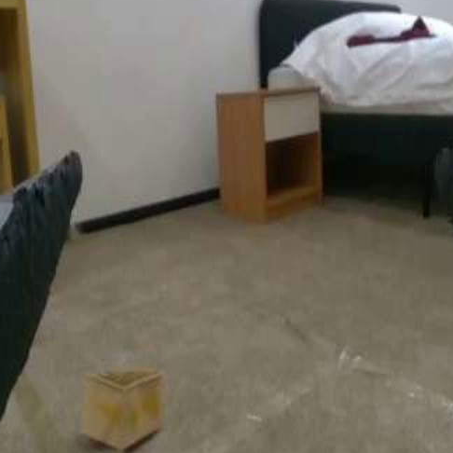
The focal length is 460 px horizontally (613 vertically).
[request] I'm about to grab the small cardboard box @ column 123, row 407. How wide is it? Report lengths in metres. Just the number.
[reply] 0.148
